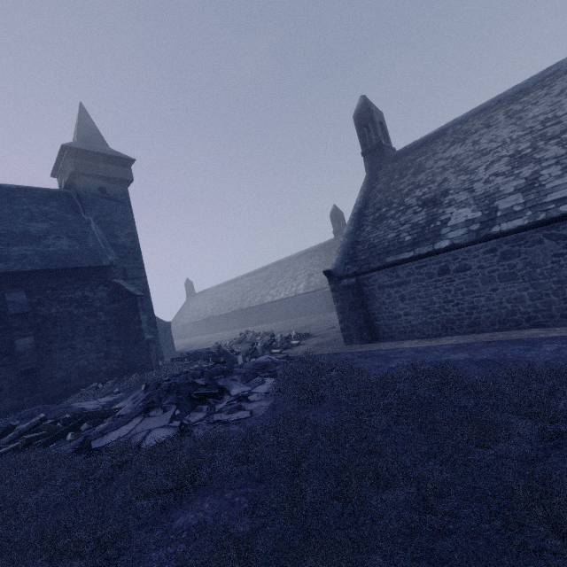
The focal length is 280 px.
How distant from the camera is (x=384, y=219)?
12508 mm

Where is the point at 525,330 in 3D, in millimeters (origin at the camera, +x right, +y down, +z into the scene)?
(6844, 1314, 8008)

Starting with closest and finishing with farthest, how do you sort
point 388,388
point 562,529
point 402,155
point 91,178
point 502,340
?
point 562,529 < point 388,388 < point 502,340 < point 402,155 < point 91,178

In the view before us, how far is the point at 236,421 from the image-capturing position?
21.2ft

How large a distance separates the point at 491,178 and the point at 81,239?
20636mm

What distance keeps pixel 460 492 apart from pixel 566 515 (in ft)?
2.43

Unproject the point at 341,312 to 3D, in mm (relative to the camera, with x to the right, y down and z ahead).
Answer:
(2432, 1207, 11883)

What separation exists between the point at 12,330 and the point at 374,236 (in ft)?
54.4

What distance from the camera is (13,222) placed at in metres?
15.6

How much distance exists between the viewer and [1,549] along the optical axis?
3.36m

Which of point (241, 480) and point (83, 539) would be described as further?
point (241, 480)

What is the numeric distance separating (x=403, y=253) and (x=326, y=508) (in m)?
8.98

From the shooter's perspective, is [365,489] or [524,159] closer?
[365,489]

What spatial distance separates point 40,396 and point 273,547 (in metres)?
15.0

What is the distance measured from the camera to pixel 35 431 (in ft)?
28.9

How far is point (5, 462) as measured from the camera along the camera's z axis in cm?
634

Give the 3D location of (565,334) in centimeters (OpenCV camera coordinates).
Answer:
(685, 124, 689)

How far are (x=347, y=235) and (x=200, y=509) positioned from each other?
38.1ft

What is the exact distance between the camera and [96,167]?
757 inches

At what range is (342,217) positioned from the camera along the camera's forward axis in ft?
122

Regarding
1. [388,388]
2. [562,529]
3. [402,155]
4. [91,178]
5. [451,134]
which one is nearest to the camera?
[562,529]

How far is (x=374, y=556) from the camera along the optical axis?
7.34ft

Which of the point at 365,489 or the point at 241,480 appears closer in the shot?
the point at 365,489
